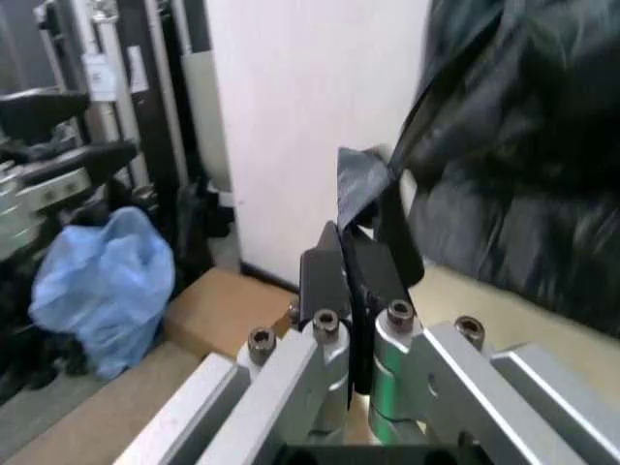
**depth from camera for the point at (294, 35)
Report lengths in mm. A rough figure will do. Say it as you would aloud.**
five hundred ninety-seven millimetres

**depth from camera for the point at (380, 124)
Report lengths in mm. A rough figure will do. Say it as you would aloud.**
five hundred thirty-three millimetres

**depth from camera for the point at (24, 75)
Report lengths in mm. A rough figure will do. Say it as you would aloud.**
one thousand four hundred fifty millimetres

**depth from camera for the point at (194, 213)
Report lengths in mm. A rough figure will do. Say it as you would aloud.**
one thousand twelve millimetres

**depth from camera for the point at (81, 53)
Report lengths in mm. A rough figure will do. Say it as you would aloud.**
nine hundred fifty-five millimetres

